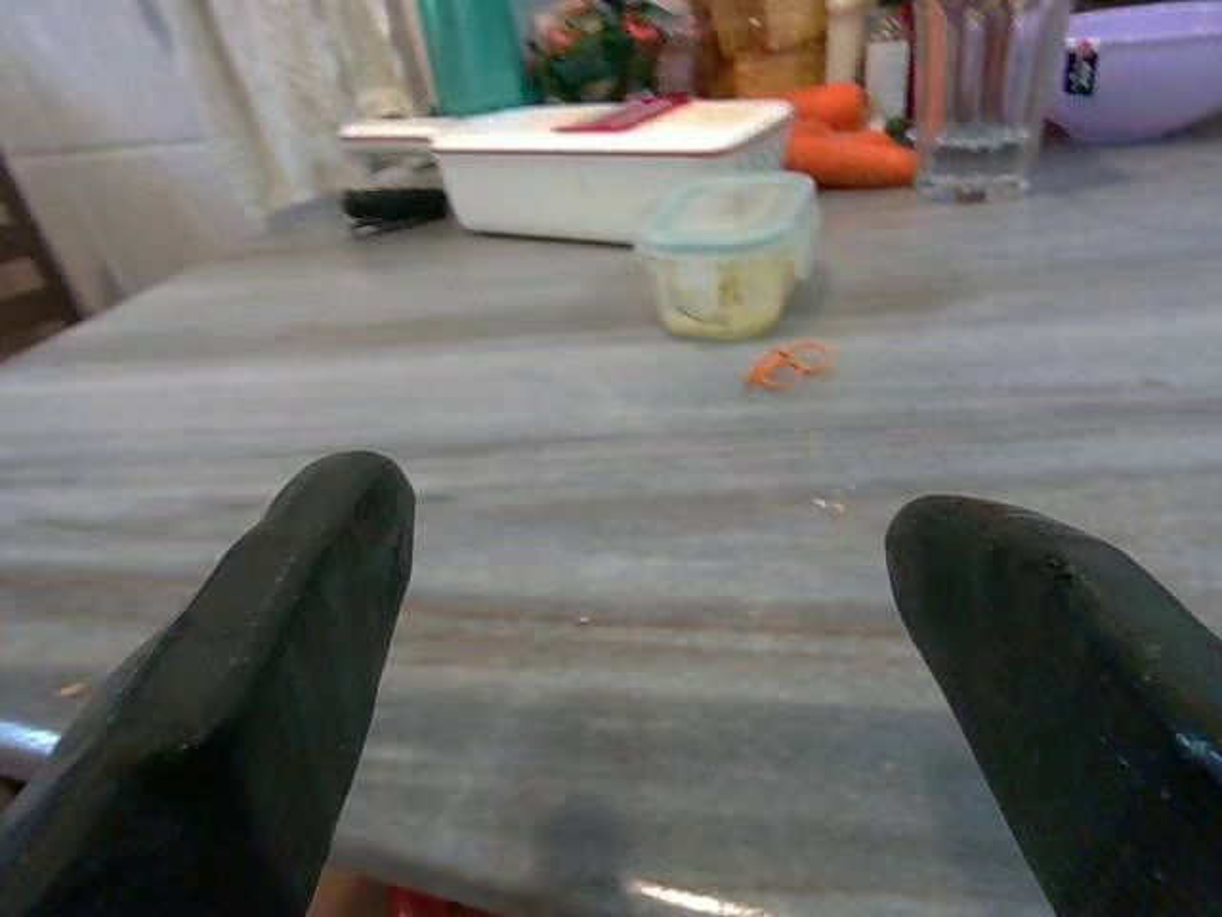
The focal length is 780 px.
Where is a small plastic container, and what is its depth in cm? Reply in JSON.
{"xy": [728, 243], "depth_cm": 28.0}
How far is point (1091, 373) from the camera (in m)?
0.24
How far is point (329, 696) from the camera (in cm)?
7.3
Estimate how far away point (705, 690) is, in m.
0.16
